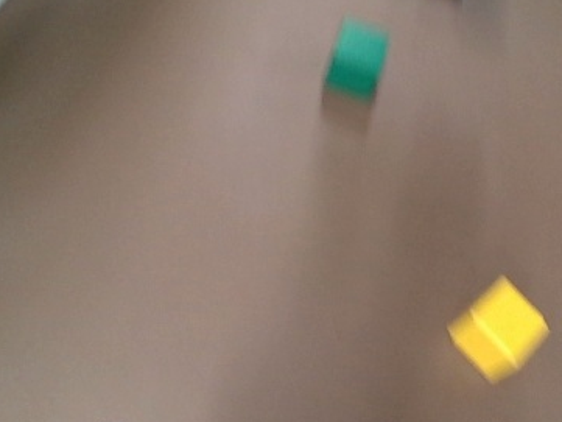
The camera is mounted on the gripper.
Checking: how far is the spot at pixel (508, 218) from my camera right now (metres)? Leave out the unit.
0.587

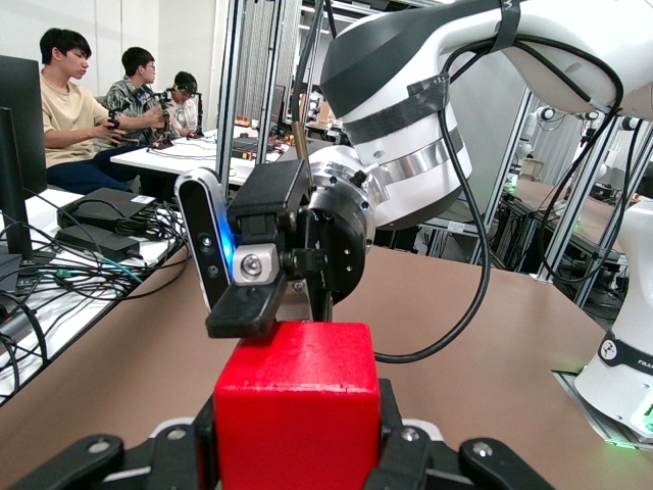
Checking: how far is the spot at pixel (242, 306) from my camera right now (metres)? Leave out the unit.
0.149

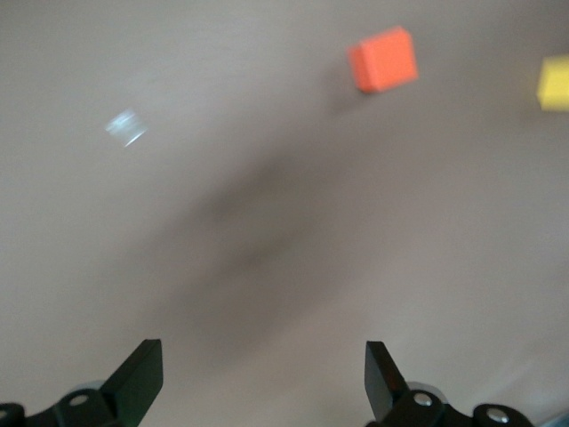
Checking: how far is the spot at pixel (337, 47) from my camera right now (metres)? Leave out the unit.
0.402

